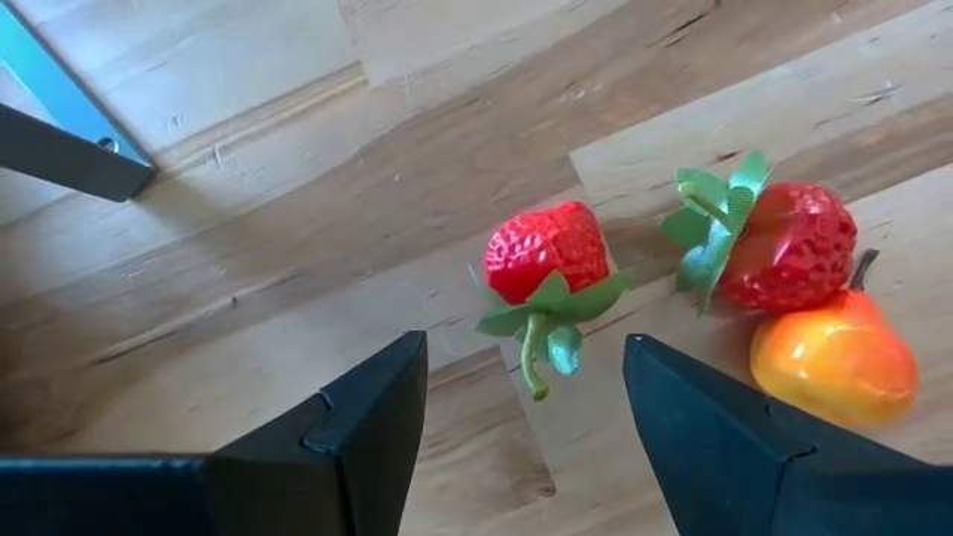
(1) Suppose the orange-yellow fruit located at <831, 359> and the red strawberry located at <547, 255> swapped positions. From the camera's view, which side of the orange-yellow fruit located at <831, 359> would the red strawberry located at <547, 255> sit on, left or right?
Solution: right
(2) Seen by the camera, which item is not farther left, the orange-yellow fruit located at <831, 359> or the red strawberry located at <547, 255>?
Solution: the orange-yellow fruit
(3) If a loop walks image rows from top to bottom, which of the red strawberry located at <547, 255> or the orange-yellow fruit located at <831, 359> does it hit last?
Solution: the orange-yellow fruit
